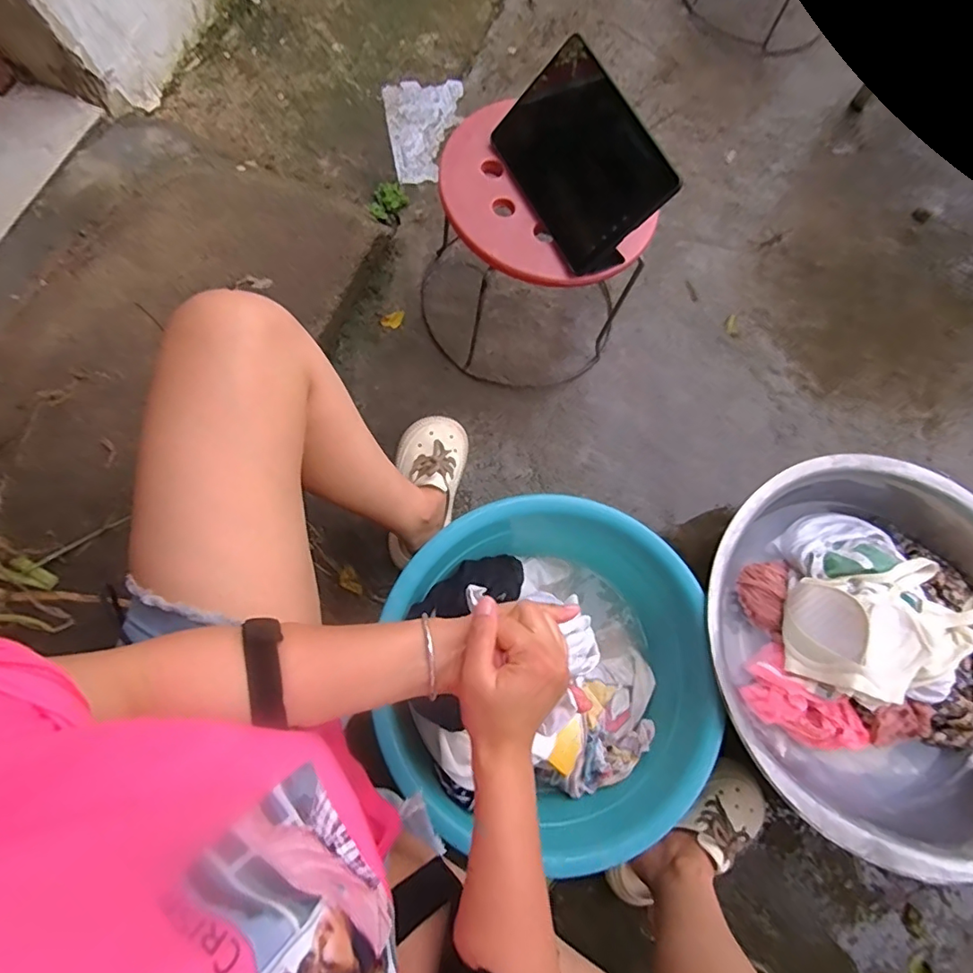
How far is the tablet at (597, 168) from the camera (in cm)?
68.2
